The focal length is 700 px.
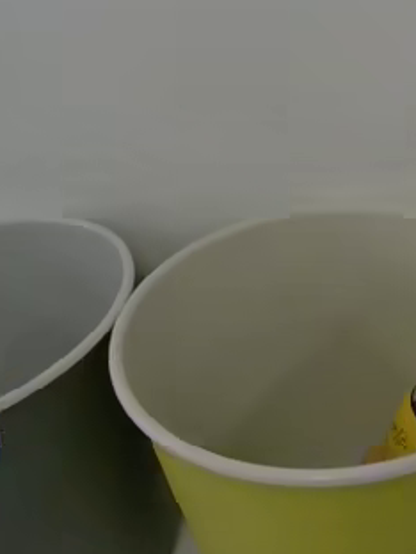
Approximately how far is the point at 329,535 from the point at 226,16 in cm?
26.6

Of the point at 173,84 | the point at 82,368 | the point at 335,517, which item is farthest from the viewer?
the point at 173,84

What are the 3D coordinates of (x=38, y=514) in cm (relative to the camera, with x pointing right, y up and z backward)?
(-8.5, -12.0, -36.9)

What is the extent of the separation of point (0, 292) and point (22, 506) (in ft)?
0.559

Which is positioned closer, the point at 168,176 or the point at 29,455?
the point at 29,455

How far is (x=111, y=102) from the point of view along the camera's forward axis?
41.8cm

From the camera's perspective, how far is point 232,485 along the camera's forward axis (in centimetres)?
26.7

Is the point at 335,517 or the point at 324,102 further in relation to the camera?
the point at 324,102

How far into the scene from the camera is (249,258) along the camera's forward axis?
0.411 m

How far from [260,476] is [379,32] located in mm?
239

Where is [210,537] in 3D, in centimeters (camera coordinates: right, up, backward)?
(0.2, -11.6, -32.1)

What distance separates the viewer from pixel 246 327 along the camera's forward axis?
42.2 cm

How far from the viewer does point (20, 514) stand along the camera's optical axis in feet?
1.194

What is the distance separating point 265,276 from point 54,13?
0.197m

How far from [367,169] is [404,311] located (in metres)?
0.087

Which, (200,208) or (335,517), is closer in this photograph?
(335,517)

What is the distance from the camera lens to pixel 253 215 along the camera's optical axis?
43.6 centimetres

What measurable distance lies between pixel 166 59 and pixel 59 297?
17.6 cm

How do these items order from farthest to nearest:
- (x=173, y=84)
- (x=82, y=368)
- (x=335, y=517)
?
1. (x=173, y=84)
2. (x=82, y=368)
3. (x=335, y=517)

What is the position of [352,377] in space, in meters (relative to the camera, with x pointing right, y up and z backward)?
(0.093, -0.064, -0.449)

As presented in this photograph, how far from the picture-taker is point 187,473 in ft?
0.931

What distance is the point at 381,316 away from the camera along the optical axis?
16.57 inches

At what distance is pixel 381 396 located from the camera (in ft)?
1.475
